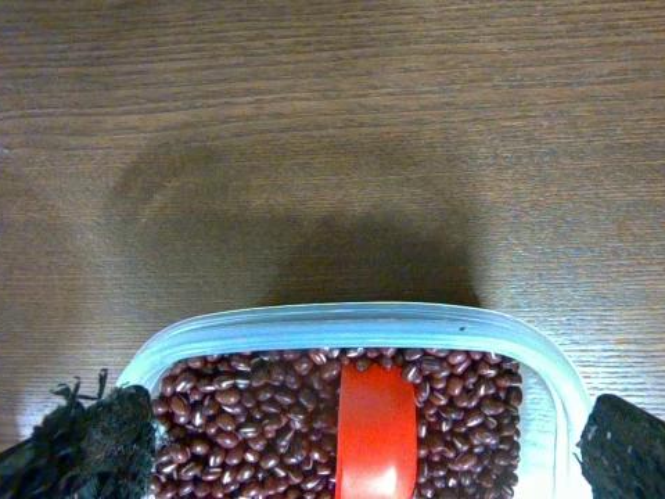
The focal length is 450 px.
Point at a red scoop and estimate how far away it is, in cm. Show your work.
Position in the image: (377, 404)
Edge pixels: (339, 431), (416, 434)
Size in pixels = sqrt((416 - 339)^2 + (434 - 431)^2) = 77 px
True size ≈ 2.9 cm
Depth = focal length * true size / size in pixels = 450 * 2.9 / 77 = 16.9 cm
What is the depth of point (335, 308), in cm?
14.7
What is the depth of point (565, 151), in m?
0.196
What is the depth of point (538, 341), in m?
0.137
